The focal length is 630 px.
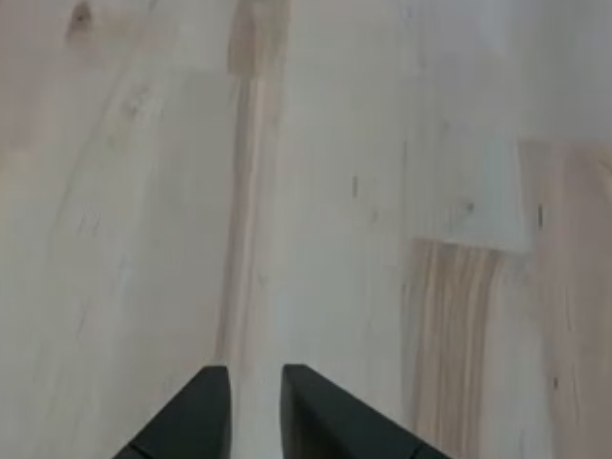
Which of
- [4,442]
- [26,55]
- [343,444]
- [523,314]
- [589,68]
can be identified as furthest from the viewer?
[589,68]

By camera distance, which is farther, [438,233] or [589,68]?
[589,68]

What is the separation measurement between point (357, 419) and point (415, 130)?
0.174 meters

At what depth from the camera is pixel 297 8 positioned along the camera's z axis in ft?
0.875

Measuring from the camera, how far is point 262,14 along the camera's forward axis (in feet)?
0.862

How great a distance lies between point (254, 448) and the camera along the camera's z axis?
17.4 cm

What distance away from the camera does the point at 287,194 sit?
220 millimetres

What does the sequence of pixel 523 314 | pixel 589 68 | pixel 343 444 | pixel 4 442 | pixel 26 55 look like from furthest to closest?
pixel 589 68
pixel 26 55
pixel 523 314
pixel 4 442
pixel 343 444

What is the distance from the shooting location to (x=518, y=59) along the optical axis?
270 mm

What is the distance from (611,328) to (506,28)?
13.1 centimetres

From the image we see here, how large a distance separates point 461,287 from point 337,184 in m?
0.054

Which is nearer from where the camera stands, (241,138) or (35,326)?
(35,326)

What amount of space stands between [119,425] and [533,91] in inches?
7.79

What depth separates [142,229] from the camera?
0.668 feet

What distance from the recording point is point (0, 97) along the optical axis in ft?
0.728

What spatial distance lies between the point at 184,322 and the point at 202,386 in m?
0.100

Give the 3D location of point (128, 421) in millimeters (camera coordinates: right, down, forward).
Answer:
(-51, 55, 171)

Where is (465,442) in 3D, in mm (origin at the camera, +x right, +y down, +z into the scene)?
(45, 62, 186)

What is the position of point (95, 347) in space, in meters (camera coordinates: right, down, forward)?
(-0.064, 0.036, 0.180)

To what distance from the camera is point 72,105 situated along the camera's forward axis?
0.225 meters

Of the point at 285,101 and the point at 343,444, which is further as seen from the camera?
the point at 285,101

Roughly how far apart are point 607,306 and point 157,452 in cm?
18.6

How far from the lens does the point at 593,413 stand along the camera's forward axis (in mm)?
198
